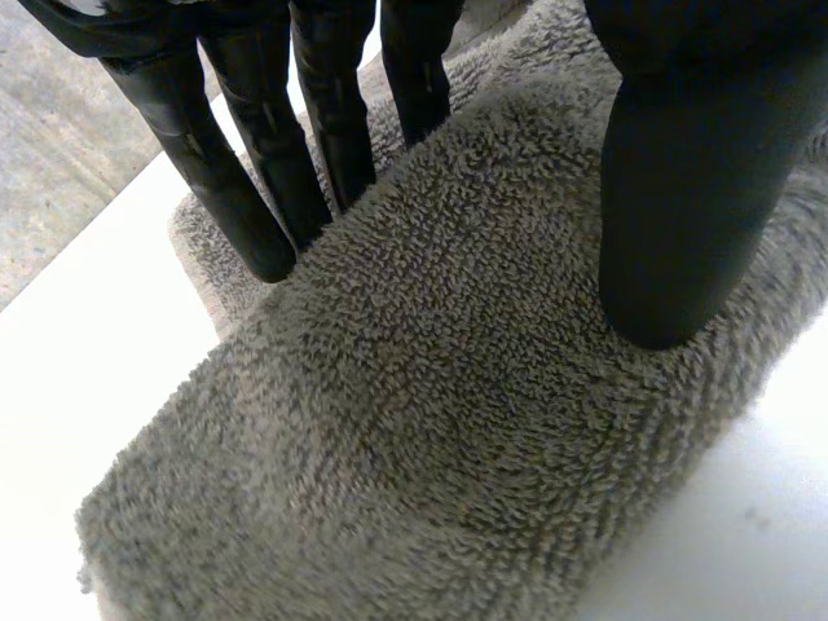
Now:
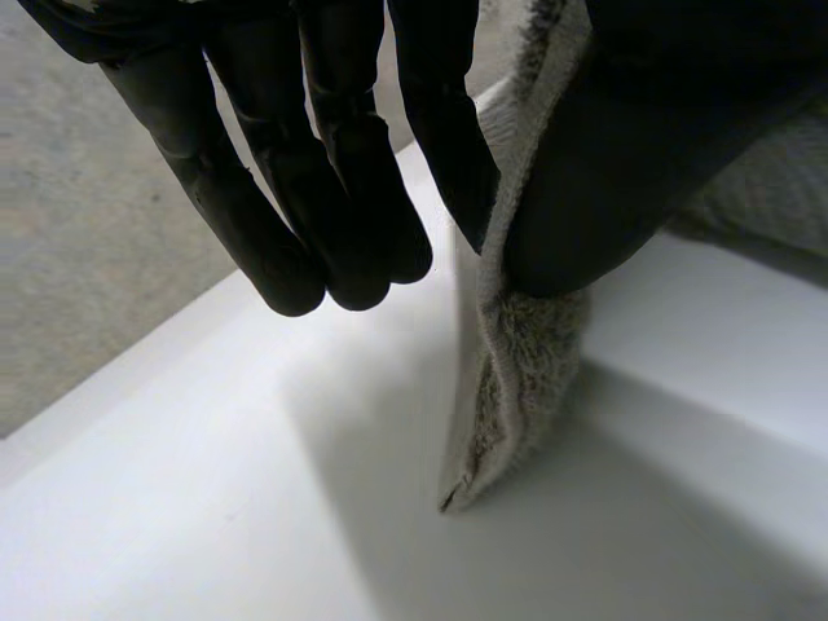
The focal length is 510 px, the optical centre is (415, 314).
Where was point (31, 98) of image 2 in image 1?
out of view
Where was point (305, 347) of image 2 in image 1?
[48, 425]
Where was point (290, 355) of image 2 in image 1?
[33, 437]
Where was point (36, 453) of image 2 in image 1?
out of view
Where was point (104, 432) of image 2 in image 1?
out of view
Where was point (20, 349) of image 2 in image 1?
out of view
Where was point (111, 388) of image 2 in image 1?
out of view
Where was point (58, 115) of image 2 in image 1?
out of view
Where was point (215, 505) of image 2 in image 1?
out of view
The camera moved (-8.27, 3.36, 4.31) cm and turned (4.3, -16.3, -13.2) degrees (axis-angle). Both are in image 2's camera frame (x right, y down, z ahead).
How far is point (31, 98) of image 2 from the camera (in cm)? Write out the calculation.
Match in image 1: out of view, so can't triangulate
Depth by eye: about 43.1 cm
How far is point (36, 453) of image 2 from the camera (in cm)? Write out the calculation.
Match in image 1: out of view, so can't triangulate
Depth by eye: about 40.1 cm
